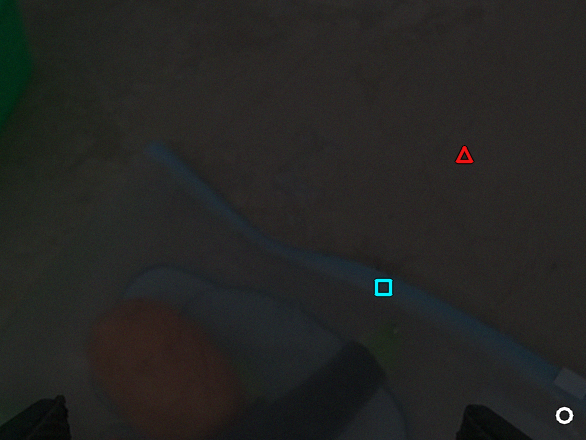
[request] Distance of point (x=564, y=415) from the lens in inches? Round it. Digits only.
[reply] 12
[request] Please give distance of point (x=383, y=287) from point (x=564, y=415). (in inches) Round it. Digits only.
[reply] 4
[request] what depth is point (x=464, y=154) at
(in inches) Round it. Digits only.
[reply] 15
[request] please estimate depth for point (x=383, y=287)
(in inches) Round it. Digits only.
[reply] 13
